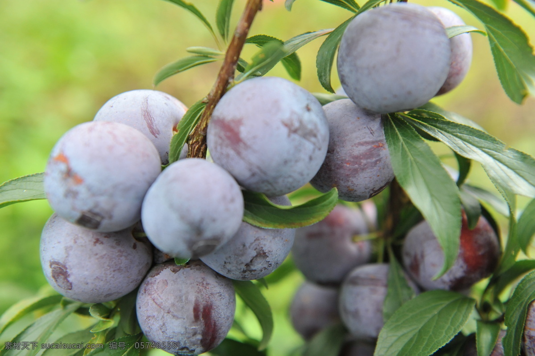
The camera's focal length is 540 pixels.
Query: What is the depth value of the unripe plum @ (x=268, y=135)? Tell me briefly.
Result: Around 189 mm.
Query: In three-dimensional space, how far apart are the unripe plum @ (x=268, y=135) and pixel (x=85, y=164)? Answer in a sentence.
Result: I get 63 mm.
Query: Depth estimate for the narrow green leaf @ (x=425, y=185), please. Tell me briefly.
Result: Estimated at 200 mm.
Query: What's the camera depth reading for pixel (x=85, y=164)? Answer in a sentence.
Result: That's 183 mm.
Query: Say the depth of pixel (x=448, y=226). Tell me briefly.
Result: Maybe 189 mm.
